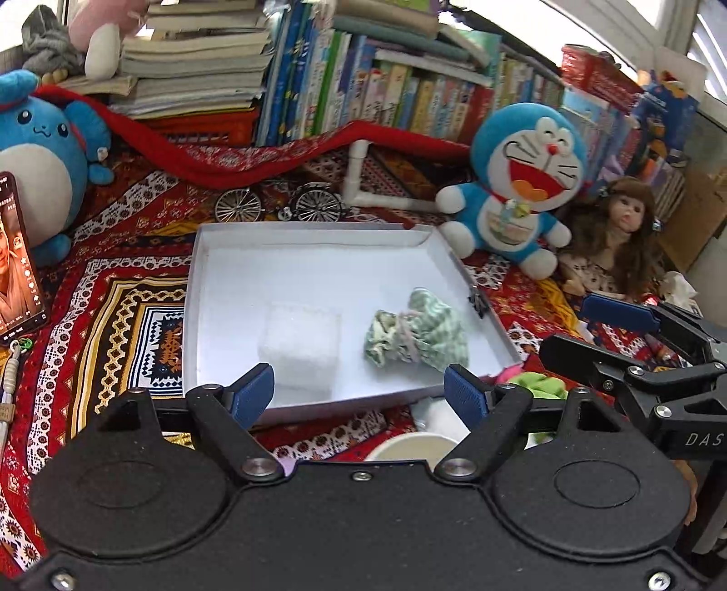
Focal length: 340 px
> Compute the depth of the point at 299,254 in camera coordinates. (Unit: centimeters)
39.2 cm
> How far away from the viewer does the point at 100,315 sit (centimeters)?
26.3 cm
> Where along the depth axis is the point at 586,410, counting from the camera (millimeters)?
79 mm
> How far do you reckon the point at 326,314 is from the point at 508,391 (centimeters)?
19.5 cm
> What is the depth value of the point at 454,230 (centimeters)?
44.3 cm
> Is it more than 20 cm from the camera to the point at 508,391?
No
